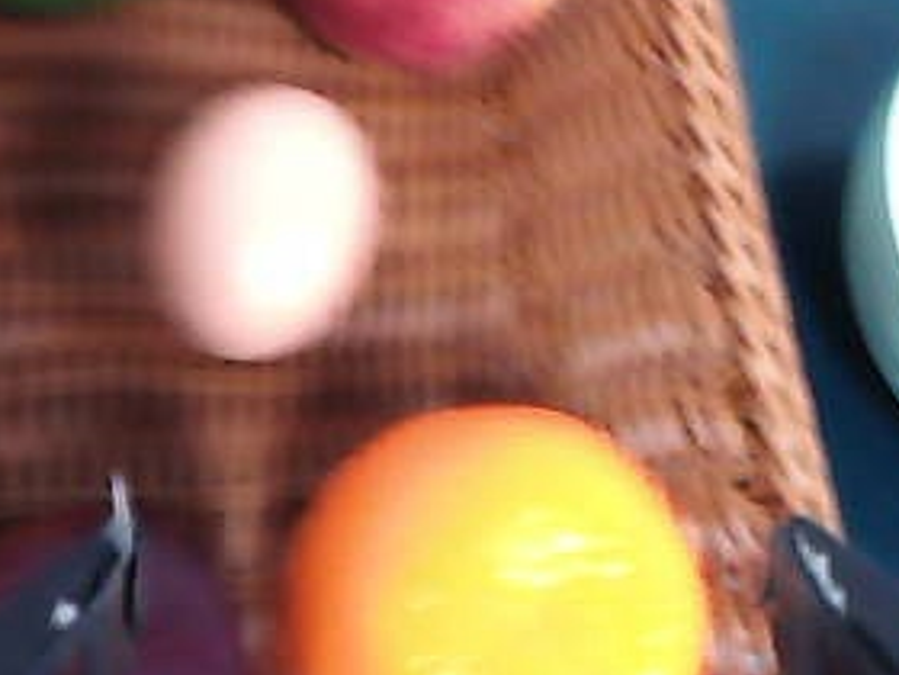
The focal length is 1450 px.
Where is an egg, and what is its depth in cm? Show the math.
Position in the image: (261, 204)
Opposite edges: (261, 85), (261, 358)
Apparent size = 358 - 85 = 273 px
Real size ≈ 5.6 cm
Depth = focal length * real size / apparent size = 1450 * 5.6 / 273 = 29.7 cm
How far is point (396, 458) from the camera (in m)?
0.265
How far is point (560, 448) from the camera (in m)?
0.266
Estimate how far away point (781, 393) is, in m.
0.294
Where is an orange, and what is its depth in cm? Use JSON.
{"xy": [499, 605], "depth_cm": 24.8}
